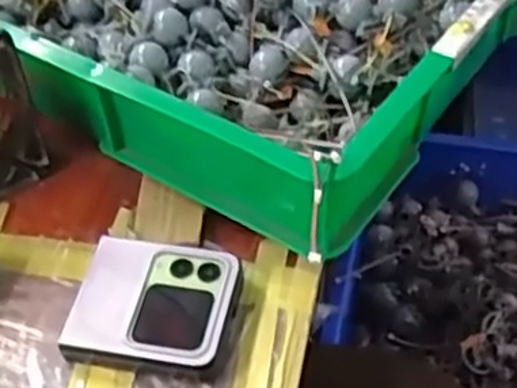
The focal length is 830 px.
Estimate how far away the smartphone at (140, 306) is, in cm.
46.7
